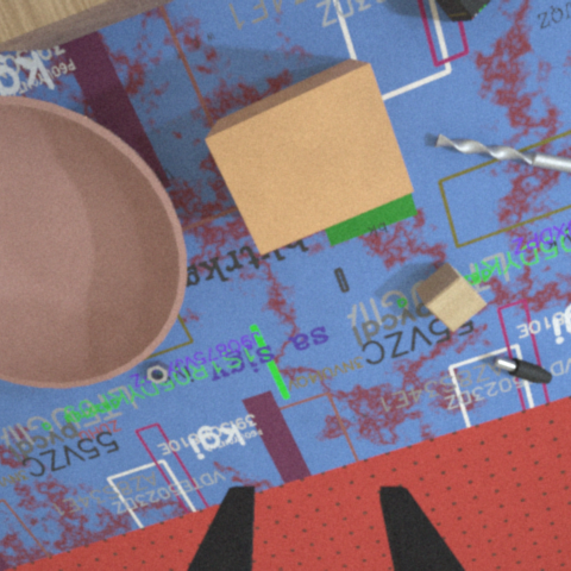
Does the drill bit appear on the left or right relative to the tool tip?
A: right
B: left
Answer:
A: right
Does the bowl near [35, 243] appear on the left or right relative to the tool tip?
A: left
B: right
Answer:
A: left
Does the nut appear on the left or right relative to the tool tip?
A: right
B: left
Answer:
B: left
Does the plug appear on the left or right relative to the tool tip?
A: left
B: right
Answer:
B: right
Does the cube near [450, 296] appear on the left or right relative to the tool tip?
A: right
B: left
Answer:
A: right
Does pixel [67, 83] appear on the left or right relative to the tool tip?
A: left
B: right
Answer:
A: left
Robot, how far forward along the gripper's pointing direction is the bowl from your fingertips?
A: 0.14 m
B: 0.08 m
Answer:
A: 0.14 m
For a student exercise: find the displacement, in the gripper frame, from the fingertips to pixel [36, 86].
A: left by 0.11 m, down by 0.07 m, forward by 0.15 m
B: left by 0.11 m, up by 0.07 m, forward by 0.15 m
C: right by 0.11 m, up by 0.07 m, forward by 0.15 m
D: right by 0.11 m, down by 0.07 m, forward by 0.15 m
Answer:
B: left by 0.11 m, up by 0.07 m, forward by 0.15 m
